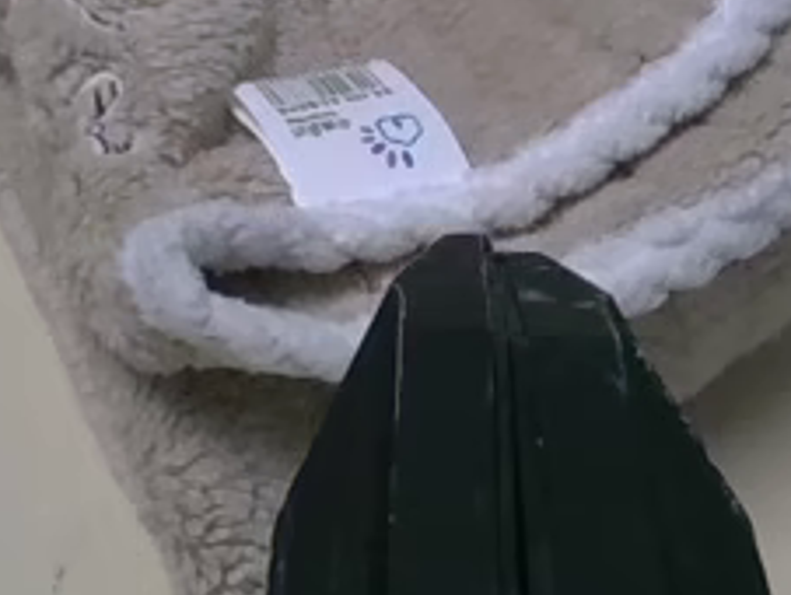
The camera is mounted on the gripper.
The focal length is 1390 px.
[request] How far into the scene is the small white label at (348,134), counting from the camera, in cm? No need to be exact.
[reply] 19 centimeters.
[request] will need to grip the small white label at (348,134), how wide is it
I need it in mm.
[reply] 25 millimeters.
